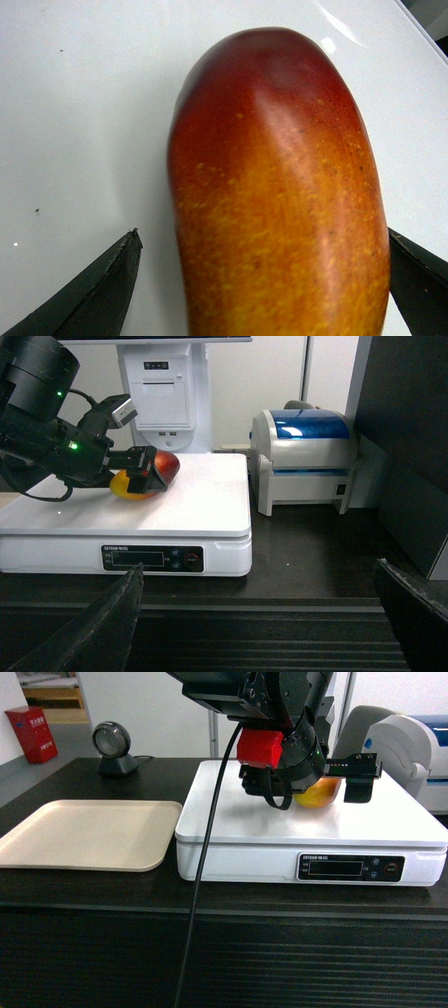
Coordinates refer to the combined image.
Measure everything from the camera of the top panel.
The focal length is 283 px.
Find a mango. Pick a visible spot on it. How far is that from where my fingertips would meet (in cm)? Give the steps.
Where the fingertips would meet: at (255, 237), depth ≈ 10.0 cm
Mango: at (280, 196), depth ≈ 6.2 cm
Ahead = object depth - fingertip depth = 6.2 - 10.0 = -3.8 cm
Right of the fingertips ≈ 0.2 cm
Down from the fingertips ≈ -1.7 cm
Straight-line distance = sqrt(ahead^2 + right^2 + down^2) = sqrt((-3.8)^2 + 0.2^2 + (-1.7)^2) = 4.2 cm
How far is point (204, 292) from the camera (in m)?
0.065
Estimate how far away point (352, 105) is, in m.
0.077
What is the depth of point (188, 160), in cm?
7.1
